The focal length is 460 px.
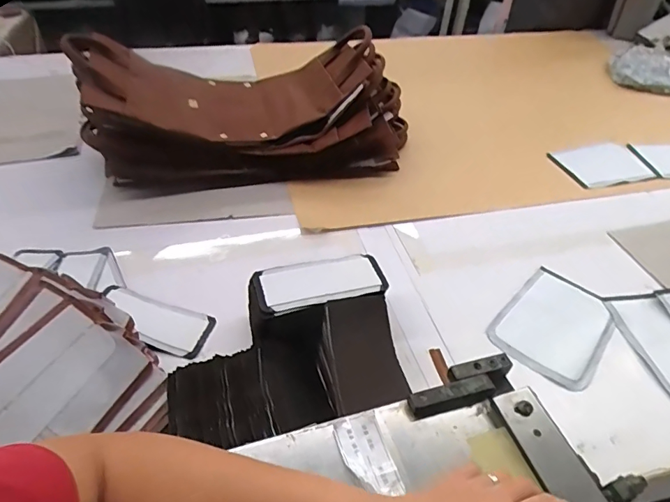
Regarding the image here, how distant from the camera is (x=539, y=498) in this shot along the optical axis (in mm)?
307

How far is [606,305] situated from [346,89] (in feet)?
1.802

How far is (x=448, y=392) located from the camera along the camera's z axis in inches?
16.38

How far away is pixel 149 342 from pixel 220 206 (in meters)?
0.324

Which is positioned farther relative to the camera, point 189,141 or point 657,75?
point 657,75

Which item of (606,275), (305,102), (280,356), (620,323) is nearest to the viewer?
(280,356)

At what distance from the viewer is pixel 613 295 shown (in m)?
0.695

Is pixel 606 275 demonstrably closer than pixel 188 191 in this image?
Yes

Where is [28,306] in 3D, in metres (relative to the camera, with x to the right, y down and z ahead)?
(-0.334, 0.060, 0.488)

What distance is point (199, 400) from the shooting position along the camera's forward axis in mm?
517

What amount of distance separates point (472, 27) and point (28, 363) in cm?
260.8

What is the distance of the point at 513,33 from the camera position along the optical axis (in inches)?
58.75

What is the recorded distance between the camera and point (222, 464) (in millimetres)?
315

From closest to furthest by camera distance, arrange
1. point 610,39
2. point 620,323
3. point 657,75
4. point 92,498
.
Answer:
point 92,498
point 620,323
point 657,75
point 610,39

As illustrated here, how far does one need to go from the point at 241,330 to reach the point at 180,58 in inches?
43.89

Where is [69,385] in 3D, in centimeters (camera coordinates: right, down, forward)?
(-27.5, 13.9, 46.5)

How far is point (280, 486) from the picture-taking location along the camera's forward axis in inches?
11.98

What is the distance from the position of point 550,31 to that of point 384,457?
4.957ft

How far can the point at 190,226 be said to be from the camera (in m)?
0.804

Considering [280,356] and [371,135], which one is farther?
[371,135]

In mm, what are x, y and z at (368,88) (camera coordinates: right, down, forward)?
(58, -288, 806)

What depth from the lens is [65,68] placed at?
116.1 cm

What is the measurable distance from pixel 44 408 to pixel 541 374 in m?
0.573
